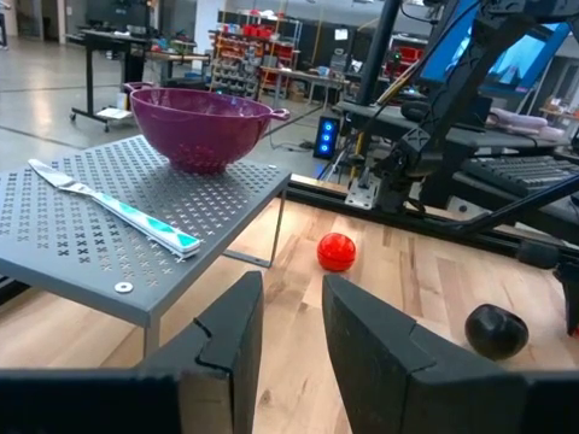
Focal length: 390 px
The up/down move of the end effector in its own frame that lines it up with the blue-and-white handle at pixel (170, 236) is 51 mm down.
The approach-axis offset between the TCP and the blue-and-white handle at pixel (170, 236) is 163 mm.
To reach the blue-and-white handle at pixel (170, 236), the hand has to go left.
